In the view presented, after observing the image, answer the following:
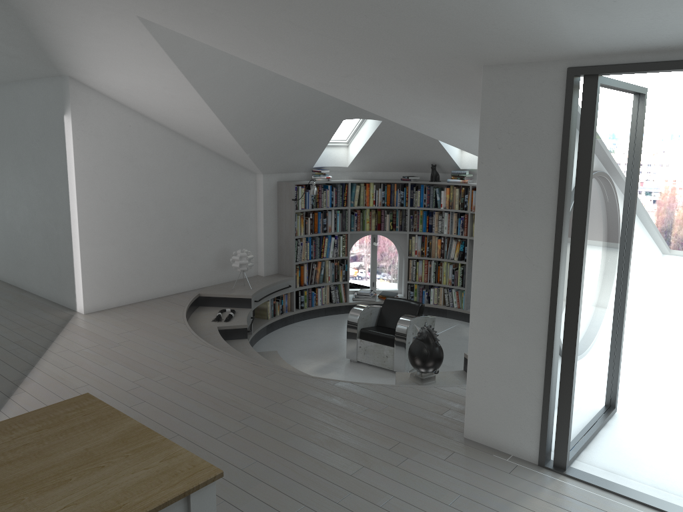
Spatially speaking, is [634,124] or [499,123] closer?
[499,123]

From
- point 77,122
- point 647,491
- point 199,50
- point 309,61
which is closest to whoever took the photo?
point 647,491

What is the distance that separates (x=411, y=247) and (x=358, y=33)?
567 cm

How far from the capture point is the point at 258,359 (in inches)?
248

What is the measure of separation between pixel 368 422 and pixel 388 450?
0.40m

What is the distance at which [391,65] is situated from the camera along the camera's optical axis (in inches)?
156

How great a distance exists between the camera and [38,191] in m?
7.05

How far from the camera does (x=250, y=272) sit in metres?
8.53

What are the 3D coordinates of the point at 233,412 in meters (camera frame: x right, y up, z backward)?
(-0.79, -1.28, -4.36)

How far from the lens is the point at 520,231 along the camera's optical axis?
11.8 feet

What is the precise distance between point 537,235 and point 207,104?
145 inches

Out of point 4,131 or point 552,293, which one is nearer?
point 552,293

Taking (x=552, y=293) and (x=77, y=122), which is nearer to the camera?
(x=552, y=293)

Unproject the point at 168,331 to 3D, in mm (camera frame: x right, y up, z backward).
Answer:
(-1793, -968, -6123)

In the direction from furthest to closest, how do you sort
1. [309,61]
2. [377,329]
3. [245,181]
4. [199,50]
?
[245,181] > [377,329] > [199,50] > [309,61]

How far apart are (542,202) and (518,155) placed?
0.31 m

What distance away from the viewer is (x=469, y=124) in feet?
15.0

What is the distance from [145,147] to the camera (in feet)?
23.0

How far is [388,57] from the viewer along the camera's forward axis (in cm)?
385

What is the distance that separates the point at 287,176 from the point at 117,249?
274cm

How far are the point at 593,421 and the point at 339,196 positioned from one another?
7.28 m

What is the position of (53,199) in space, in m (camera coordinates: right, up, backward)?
(-3.33, 0.45, -6.83)

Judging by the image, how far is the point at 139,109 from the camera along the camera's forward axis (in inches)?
265
